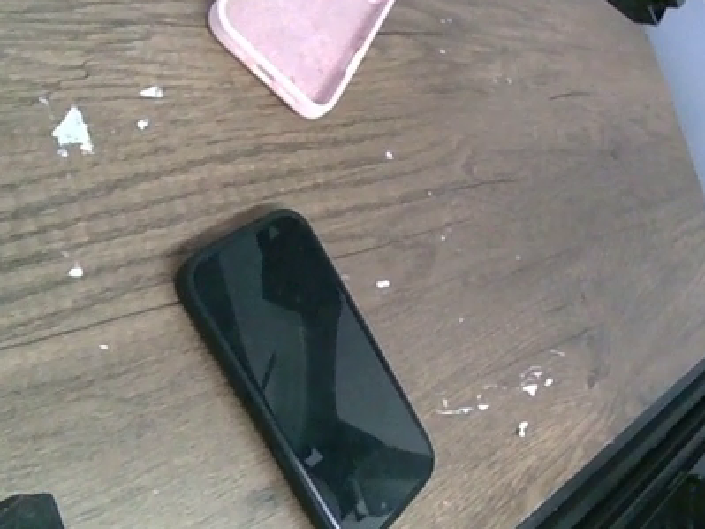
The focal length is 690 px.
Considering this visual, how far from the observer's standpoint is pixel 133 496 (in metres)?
0.260

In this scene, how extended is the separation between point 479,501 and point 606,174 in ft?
1.026

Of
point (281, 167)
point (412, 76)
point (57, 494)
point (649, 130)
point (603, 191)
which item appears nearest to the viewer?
point (57, 494)

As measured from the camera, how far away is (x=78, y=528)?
0.804 feet

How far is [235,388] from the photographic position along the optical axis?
11.59 inches

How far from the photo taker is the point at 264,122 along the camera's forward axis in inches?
13.64

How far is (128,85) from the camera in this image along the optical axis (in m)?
0.303

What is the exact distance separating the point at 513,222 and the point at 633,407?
0.174m

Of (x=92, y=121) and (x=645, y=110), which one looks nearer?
(x=92, y=121)

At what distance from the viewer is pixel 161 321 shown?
28.5 cm

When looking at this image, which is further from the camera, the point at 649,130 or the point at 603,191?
the point at 649,130

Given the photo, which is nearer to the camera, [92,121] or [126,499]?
[126,499]

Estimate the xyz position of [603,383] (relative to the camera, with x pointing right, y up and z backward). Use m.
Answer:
(0.179, -0.085, -0.485)

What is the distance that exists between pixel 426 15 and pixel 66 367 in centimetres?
32.3

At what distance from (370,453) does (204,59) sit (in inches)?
7.94

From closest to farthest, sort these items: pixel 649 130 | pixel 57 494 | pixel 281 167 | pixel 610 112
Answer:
pixel 57 494 < pixel 281 167 < pixel 610 112 < pixel 649 130

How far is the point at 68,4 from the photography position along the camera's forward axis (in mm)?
295

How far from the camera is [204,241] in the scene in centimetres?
30.7

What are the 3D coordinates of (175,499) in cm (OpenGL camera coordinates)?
(-6.8, -9.1, -26.9)

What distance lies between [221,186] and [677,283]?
0.450 meters

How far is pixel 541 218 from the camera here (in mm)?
485

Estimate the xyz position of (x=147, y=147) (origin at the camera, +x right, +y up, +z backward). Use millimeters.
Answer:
(-88, 50, -301)

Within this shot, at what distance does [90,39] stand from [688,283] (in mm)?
534
